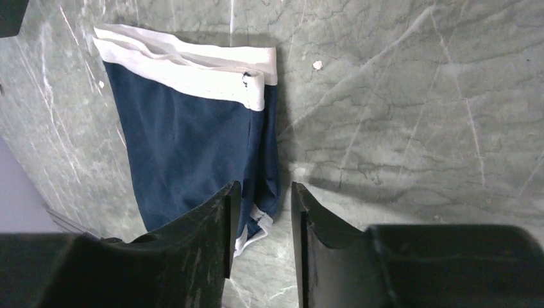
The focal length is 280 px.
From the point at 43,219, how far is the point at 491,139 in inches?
33.32

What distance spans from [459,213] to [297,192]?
0.227ft

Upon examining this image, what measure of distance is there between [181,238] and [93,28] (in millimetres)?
205

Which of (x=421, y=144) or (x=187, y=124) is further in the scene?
(x=187, y=124)

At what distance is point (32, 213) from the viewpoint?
0.626 meters

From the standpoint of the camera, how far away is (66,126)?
1.076ft

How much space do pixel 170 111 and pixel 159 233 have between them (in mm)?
117

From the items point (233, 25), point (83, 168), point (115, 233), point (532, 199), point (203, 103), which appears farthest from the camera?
point (115, 233)

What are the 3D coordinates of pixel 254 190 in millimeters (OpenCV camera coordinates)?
(-13, 23, 166)

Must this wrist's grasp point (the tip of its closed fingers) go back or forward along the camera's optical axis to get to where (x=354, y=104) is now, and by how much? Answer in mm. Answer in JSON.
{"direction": "back", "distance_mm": 28}

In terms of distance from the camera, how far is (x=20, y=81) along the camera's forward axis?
0.341 metres

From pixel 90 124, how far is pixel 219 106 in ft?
0.679

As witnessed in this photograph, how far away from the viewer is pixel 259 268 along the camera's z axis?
0.231 m

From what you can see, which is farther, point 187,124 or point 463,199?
point 187,124

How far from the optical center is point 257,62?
134 millimetres

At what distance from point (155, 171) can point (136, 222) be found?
15.9 centimetres

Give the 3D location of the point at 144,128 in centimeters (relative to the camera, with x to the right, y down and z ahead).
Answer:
(-10.1, -1.9, 21.0)

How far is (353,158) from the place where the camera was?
13.3 cm

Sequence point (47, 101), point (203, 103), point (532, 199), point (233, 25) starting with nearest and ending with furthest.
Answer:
1. point (532, 199)
2. point (233, 25)
3. point (203, 103)
4. point (47, 101)

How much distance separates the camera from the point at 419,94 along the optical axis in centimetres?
10.5

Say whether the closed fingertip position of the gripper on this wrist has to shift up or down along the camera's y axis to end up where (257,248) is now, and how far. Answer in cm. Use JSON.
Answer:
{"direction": "down", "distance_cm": 5.7}

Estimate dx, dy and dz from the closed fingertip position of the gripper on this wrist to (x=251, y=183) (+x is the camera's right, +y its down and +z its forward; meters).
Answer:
(-0.009, -0.001, 0.010)

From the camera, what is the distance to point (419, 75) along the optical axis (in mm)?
102

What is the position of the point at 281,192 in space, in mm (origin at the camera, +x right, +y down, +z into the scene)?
(3, 24, 172)

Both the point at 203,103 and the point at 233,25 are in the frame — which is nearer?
the point at 233,25

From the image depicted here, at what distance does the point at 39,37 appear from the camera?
0.846ft

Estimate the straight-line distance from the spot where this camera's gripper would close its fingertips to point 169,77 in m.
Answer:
0.086
